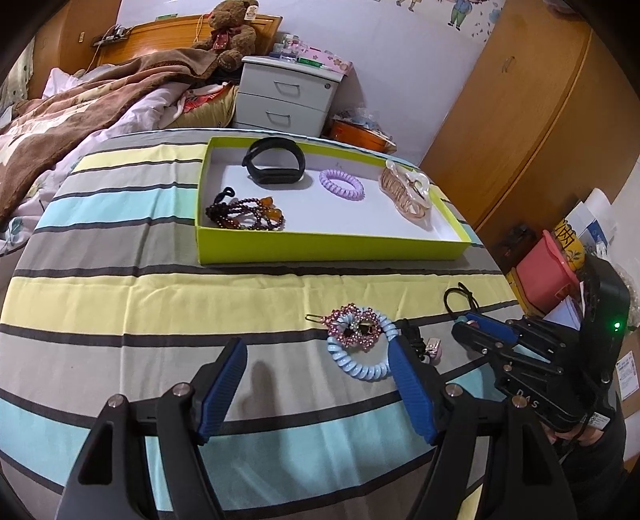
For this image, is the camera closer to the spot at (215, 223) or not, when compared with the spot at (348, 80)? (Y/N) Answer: Y
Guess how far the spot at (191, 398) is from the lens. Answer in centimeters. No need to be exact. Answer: 7
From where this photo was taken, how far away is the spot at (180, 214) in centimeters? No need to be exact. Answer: 18
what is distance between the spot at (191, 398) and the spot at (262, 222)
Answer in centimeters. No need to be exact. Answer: 15
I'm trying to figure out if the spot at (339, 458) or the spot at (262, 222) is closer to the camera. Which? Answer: spot at (339, 458)
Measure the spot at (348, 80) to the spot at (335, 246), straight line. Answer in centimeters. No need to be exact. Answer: 135
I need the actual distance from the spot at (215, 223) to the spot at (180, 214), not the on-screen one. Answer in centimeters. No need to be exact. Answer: 4
